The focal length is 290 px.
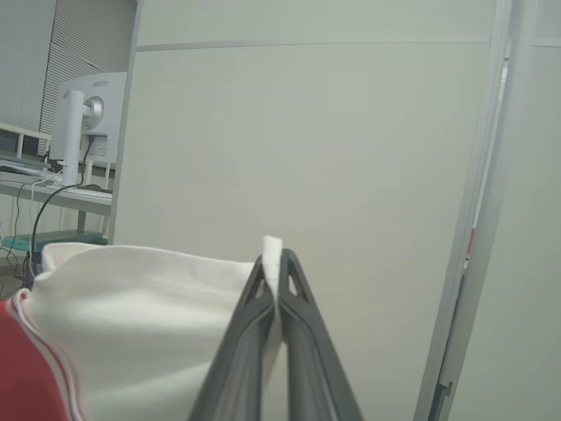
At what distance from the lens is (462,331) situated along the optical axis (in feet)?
1.93

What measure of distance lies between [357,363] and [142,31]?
989 mm

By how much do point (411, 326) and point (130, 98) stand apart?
897 mm

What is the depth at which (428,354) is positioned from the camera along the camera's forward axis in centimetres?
60.9

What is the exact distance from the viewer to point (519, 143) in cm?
55.1

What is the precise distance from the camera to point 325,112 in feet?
2.08

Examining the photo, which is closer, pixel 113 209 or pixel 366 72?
pixel 366 72

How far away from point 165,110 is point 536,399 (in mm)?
1045

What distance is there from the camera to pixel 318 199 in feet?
2.16

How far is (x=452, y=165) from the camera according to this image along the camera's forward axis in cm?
57.9

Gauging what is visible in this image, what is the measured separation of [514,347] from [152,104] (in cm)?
99.3

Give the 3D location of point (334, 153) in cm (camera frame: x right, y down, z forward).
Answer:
(11.8, -12.5, 63.7)

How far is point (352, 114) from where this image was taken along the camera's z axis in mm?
620

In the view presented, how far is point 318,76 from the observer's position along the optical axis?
2.071 feet

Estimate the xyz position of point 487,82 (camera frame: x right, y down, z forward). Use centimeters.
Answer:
(39.7, -24.6, 55.0)

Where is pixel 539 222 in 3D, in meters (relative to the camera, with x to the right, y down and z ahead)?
(0.496, 0.023, 0.550)

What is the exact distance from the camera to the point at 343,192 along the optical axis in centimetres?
64.0

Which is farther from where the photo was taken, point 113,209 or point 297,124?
point 113,209

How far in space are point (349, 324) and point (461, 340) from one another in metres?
0.22

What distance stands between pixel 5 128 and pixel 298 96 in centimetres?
189.8

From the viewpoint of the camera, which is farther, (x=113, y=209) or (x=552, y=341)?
(x=113, y=209)
